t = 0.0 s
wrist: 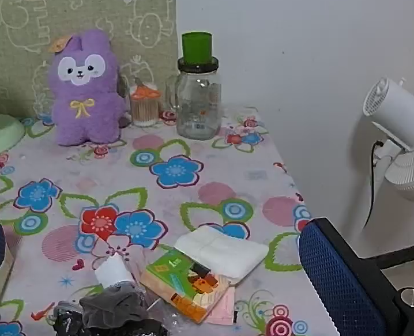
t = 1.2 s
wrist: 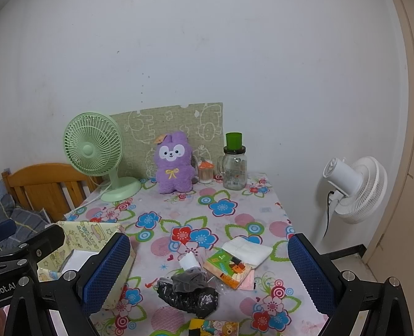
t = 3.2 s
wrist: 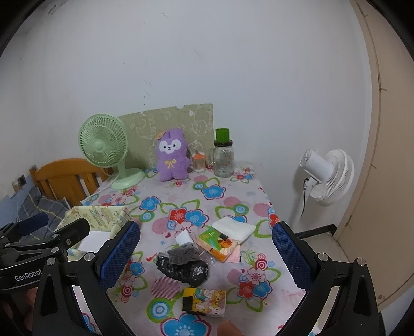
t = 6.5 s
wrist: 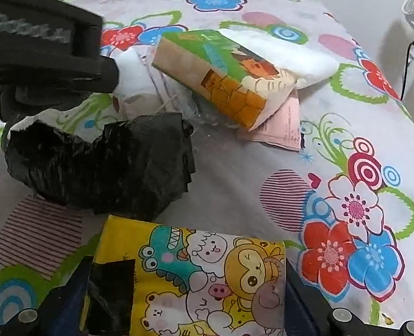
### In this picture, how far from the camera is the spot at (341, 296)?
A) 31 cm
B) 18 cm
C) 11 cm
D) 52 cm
C)

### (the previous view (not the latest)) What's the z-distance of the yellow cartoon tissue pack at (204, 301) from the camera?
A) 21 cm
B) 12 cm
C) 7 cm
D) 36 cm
A)

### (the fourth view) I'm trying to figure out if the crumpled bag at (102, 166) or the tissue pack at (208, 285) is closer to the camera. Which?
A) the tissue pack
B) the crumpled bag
A)

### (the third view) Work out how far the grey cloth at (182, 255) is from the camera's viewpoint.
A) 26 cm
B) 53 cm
A)

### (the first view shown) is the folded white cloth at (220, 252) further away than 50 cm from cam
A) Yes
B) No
B)

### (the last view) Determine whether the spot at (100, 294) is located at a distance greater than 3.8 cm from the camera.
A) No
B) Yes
B)

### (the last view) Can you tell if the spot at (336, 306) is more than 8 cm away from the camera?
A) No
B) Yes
B)

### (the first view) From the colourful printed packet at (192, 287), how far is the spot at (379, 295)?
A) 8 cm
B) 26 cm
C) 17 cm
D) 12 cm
B)

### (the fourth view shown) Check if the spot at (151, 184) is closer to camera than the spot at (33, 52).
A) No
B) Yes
A)

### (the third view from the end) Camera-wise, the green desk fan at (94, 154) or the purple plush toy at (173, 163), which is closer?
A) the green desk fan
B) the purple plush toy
A)

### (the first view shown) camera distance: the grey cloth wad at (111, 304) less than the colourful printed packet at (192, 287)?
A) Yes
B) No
A)

